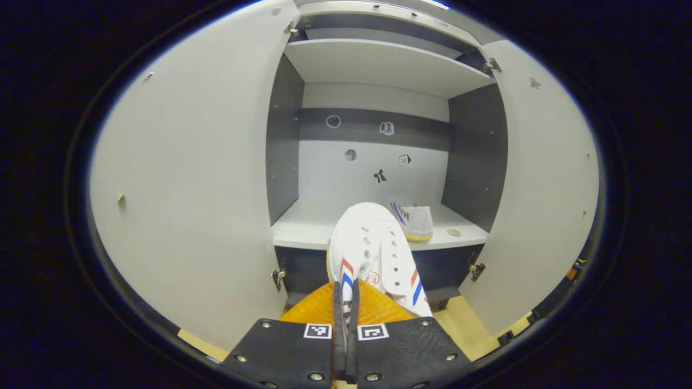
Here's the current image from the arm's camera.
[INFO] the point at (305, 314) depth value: 8 cm
